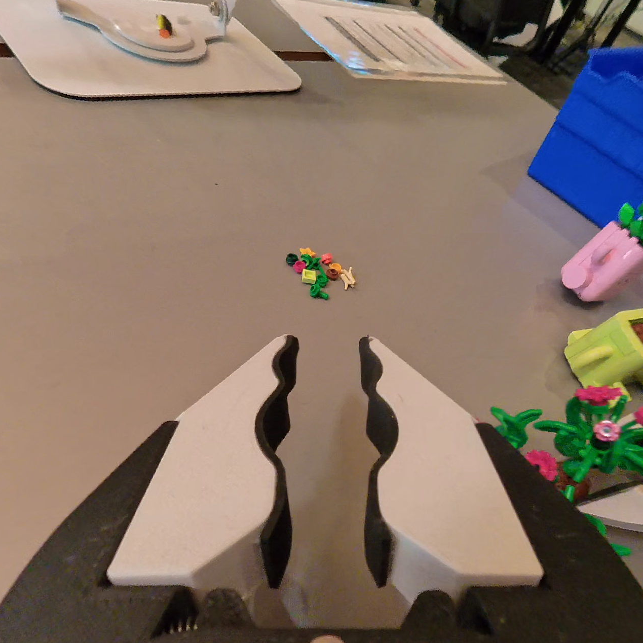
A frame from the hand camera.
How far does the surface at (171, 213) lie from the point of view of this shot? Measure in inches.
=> 10.4 inches
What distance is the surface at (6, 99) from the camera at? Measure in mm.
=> 297 millimetres
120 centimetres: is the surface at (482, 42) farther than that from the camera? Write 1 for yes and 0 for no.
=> 1
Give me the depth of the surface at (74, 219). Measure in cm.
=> 24.1 centimetres
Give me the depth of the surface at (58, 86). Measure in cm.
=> 31.7 centimetres
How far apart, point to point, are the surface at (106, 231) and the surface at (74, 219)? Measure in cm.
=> 1.8 centimetres
